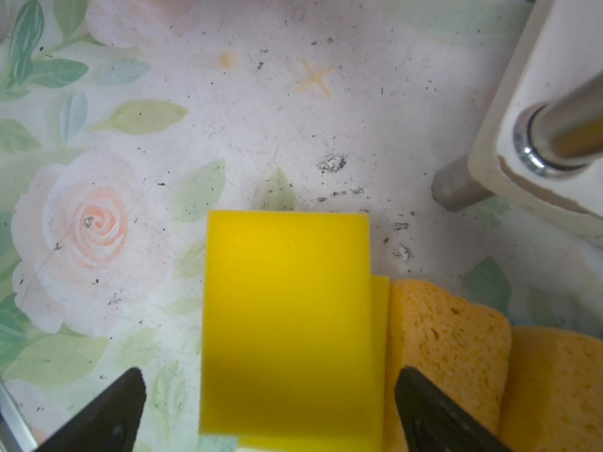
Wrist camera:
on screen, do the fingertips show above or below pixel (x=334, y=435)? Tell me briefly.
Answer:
The fingertips appear above pixel (x=334, y=435) in the image.
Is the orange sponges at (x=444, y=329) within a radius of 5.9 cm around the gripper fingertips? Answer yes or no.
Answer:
no
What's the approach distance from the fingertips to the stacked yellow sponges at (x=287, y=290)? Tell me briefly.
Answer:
I'd say 2.7 cm.
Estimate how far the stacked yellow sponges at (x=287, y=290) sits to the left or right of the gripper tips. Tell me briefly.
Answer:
Around 0.9 cm to the right.
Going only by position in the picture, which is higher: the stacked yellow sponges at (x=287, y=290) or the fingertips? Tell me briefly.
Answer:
The stacked yellow sponges at (x=287, y=290) is higher in the picture.
